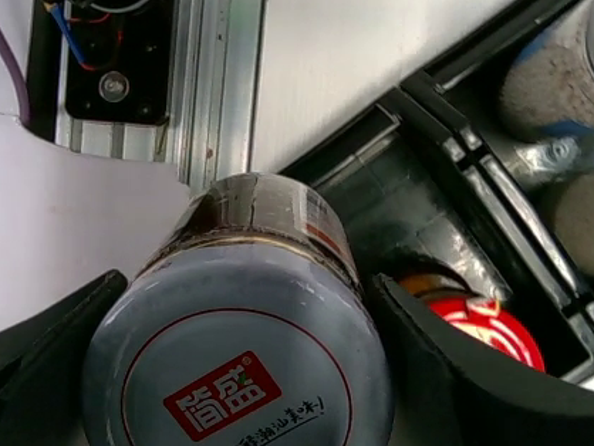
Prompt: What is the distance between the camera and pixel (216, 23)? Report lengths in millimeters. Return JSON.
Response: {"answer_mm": 359}

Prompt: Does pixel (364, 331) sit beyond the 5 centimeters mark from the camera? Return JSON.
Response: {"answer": true}

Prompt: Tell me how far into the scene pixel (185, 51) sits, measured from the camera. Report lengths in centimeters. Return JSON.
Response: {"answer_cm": 36}

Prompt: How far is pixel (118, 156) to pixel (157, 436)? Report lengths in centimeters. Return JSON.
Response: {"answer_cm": 30}

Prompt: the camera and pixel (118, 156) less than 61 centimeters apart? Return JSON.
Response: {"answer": true}

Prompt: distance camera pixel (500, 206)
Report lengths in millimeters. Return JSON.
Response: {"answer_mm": 276}

